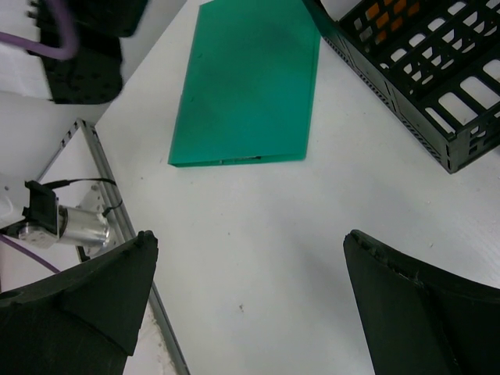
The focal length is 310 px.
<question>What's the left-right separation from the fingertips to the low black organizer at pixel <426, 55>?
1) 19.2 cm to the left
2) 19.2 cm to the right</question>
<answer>2)</answer>
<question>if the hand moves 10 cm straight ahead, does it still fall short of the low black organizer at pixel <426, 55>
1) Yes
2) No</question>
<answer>1)</answer>
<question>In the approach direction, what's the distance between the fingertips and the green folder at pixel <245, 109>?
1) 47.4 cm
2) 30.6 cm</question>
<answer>2)</answer>
